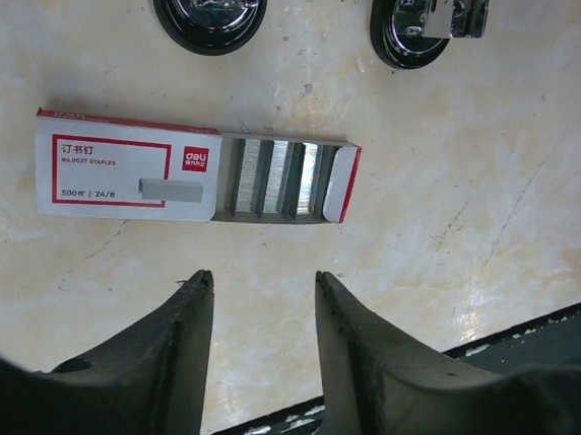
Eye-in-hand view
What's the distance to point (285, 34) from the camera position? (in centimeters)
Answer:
Approx. 17.9 cm
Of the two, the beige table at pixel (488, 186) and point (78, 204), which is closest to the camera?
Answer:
Point (78, 204)
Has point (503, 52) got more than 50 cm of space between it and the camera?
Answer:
No
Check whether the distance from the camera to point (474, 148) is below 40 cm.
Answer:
Yes
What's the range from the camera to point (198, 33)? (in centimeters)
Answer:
Approx. 16.0 cm
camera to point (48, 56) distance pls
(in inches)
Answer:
Approx. 6.1 in
